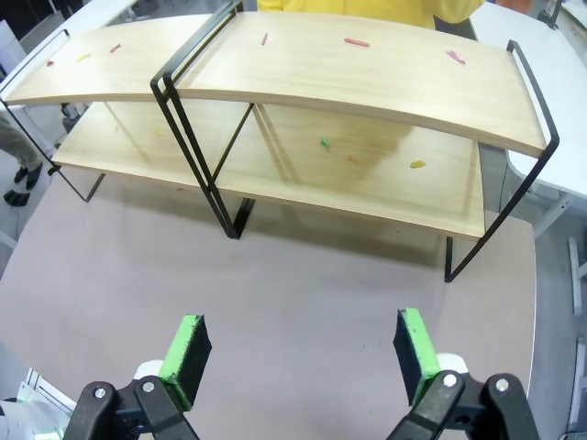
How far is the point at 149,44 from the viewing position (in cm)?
39.0

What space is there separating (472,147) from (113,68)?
1.831 feet

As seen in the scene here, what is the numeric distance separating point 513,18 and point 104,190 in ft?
5.559

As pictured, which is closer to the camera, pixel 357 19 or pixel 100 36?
pixel 357 19

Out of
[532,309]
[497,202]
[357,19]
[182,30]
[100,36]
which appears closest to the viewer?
[357,19]

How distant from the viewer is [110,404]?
7.6 centimetres

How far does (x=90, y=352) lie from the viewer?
0.524 m

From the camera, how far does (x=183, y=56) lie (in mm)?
325

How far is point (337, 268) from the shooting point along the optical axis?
0.571 metres

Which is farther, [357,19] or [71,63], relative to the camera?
[71,63]

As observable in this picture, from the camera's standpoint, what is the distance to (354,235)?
599mm

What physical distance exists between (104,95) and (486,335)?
26.93 inches

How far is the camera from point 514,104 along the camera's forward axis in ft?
0.915

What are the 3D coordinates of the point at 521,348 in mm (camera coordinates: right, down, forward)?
(403, 217, 460)

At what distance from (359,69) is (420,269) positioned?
37.3 cm

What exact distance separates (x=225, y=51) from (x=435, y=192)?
0.336 m

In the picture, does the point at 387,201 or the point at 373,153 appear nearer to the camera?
the point at 387,201

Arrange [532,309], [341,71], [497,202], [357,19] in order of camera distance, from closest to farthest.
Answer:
[341,71]
[357,19]
[532,309]
[497,202]

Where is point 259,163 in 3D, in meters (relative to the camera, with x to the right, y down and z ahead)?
(-0.052, -0.094, 0.492)

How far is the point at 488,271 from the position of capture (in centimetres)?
53.7

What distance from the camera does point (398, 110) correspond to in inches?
10.98

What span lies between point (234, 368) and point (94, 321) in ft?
0.992

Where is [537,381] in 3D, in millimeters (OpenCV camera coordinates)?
(1076, 686, 1058)
